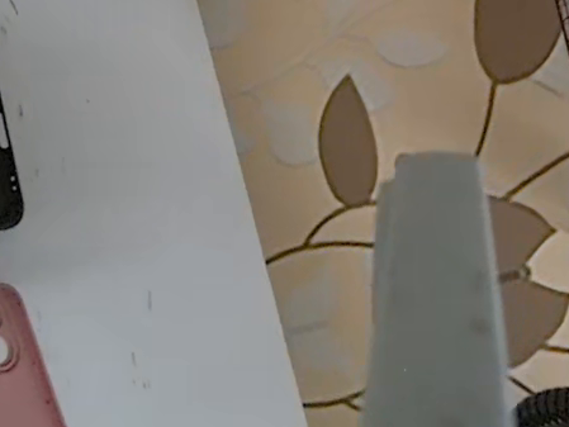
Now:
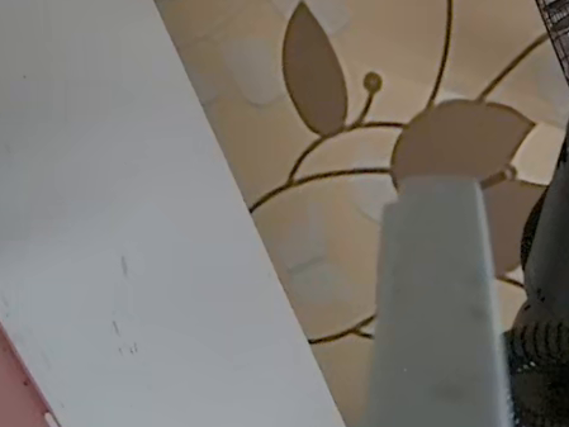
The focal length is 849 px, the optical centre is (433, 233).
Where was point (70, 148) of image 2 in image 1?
[117, 177]
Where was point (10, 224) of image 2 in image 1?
[56, 243]
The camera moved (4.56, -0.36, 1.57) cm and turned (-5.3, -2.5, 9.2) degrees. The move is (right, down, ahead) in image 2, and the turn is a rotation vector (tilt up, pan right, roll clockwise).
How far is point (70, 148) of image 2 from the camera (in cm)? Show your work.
Same point in image 1: (117, 177)
Lens distortion: small
Corrected for the turn = (117, 177) rotated by (5.3, 2.5, -9.2) degrees = (145, 147)
Disparity in x = 145 - 70 = 75 px
Pixels from centre = 145 - 433 = -288 px
Depth = (focal length · move right - pixels from centre · move ahead) / disparity = (849 · 4.56 - (-288) · 1.57) / 75 = (3871.44 - (-452.16)) / 75 = 4323.6 / 75 = 57.6 cm
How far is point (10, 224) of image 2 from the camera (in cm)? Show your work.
Same point in image 1: (56, 243)
Lens distortion: small
Corrected for the turn = (56, 243) rotated by (5.3, 2.5, -9.2) degrees = (99, 221)
Disparity in x = 99 - 10 = 89 px
Pixels from centre = 99 - 433 = -334 px
Depth = (focal length · move right - pixels from centre · move ahead) / disparity = (849 · 4.56 - (-334) · 1.57) / 89 = (3871.44 - (-524.38)) / 89 = 4395.82 / 89 = 49.4 cm
